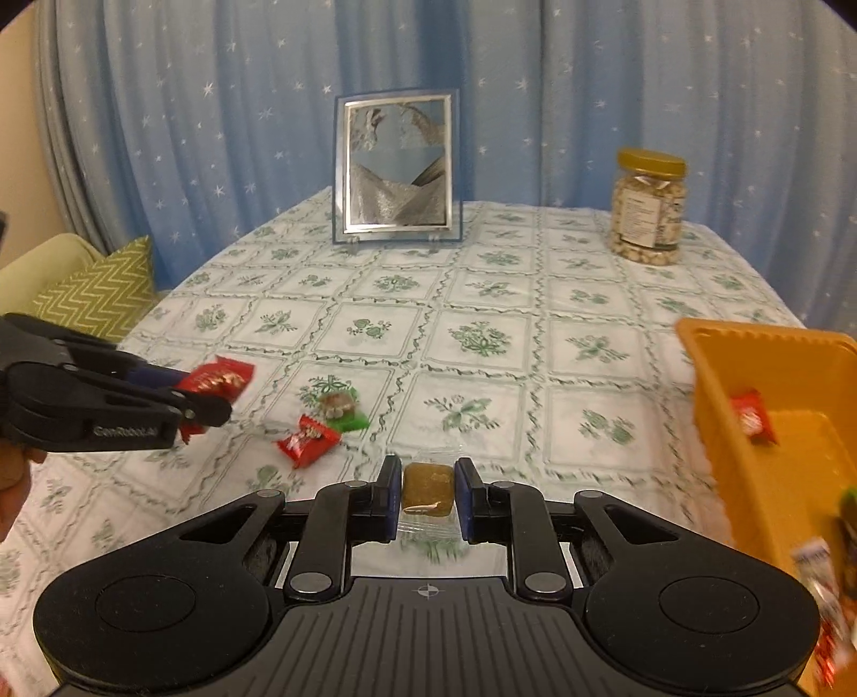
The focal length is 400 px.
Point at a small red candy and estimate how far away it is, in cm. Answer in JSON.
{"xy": [308, 440], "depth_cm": 24.2}
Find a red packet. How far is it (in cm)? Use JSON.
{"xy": [217, 378], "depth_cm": 21.2}
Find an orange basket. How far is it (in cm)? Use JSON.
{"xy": [761, 365], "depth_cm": 22.2}
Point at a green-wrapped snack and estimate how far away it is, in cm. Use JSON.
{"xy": [340, 410], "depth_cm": 26.5}
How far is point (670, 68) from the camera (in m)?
0.454
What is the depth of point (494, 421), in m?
0.265
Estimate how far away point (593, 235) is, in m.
0.525
